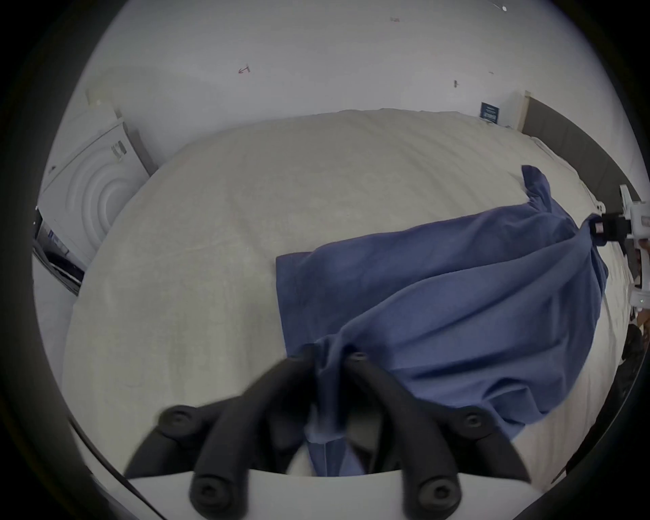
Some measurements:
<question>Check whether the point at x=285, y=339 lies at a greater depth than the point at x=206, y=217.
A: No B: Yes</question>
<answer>A</answer>
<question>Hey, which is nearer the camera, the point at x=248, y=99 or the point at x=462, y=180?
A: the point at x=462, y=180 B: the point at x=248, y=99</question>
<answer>A</answer>
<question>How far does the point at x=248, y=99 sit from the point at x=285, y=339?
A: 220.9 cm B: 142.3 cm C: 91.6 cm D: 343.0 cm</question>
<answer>C</answer>
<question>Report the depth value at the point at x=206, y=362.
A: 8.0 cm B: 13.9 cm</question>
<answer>B</answer>
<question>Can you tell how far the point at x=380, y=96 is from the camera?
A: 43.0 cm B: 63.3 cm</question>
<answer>B</answer>
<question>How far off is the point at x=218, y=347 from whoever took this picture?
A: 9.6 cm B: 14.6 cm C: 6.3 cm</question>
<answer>B</answer>
